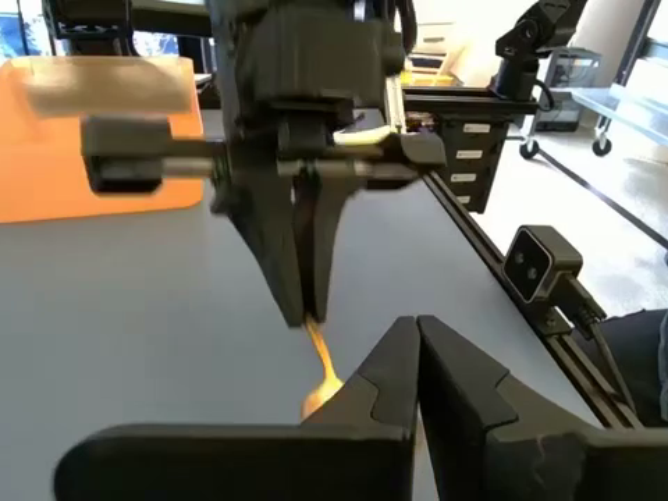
The Euclidean distance from the gripper fingertips to the orange tray at [16, 160] is 36.1 cm.
